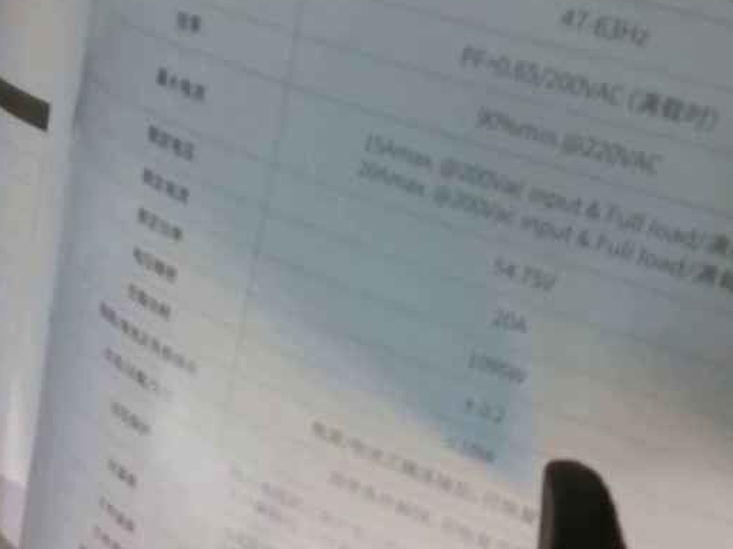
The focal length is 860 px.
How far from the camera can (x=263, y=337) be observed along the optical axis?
0.512 feet

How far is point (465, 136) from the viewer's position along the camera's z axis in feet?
0.43

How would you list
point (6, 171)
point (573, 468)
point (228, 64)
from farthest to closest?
point (6, 171)
point (228, 64)
point (573, 468)

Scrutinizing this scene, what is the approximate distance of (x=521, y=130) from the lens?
0.13m

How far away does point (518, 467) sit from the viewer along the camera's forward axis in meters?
0.14

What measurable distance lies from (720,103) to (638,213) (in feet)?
0.06

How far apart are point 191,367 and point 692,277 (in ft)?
0.31

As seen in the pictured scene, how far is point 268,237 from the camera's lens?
152 mm

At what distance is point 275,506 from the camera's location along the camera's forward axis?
6.34 inches

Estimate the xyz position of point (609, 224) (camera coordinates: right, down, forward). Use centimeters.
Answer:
(3.5, -0.7, 12.4)

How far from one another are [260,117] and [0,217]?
0.14 metres

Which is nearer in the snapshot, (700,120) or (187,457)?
(700,120)

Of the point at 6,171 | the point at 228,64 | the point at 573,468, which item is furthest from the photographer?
the point at 6,171

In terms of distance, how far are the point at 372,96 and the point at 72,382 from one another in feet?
0.33

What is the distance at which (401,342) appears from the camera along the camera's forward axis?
0.14 metres

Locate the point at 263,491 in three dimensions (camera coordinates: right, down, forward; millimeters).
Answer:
(-19, 41, 162)

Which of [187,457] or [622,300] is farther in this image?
[187,457]

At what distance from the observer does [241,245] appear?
6.12 inches

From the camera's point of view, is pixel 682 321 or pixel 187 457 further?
pixel 187 457

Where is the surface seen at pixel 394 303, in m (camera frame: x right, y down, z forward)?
(0.005, 0.005, 0.141)

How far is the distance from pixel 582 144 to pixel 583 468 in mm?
46

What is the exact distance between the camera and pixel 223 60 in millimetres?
152

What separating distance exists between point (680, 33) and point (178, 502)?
0.13 meters
